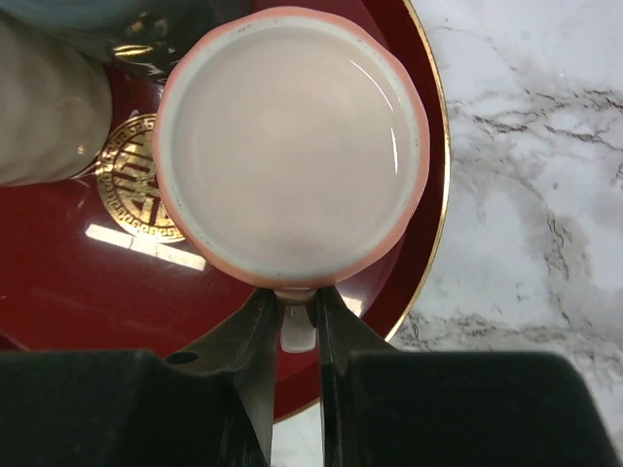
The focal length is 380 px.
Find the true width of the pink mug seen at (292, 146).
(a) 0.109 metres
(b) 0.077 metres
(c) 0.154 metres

b

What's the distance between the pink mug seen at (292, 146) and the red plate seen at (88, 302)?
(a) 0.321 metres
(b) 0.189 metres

b

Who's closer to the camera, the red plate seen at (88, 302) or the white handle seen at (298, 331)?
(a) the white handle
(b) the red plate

a

